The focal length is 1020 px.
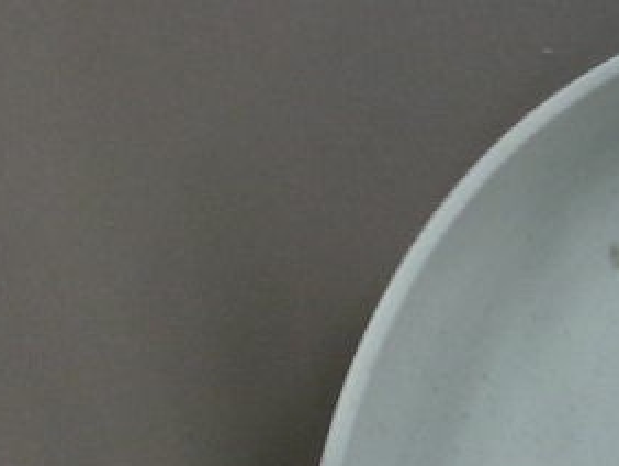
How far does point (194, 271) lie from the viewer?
0.179 m

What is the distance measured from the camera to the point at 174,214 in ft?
0.591

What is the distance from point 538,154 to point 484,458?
0.176 ft

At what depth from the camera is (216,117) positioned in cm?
18.3

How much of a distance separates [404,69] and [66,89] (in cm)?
6.1

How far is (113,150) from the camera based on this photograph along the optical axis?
0.180 meters

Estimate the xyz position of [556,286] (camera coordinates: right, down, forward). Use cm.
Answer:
(4.5, 1.0, 18.3)

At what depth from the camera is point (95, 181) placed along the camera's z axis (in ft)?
0.586

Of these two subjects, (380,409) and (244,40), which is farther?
(244,40)

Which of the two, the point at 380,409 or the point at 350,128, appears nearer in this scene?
the point at 380,409

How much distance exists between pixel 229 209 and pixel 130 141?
2.1 centimetres

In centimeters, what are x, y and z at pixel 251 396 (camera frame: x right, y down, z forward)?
(-1.0, 2.8, 17.9)

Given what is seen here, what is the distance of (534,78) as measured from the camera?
193 millimetres

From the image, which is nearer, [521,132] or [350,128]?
[521,132]

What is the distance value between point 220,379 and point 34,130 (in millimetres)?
54

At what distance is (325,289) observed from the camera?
0.183 metres

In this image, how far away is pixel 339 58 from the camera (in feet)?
0.614

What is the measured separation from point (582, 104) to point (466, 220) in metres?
0.028

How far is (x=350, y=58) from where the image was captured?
18.8 centimetres

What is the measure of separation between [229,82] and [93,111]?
0.024m

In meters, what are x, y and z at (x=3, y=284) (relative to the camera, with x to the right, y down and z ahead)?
(-0.051, 0.009, 0.175)
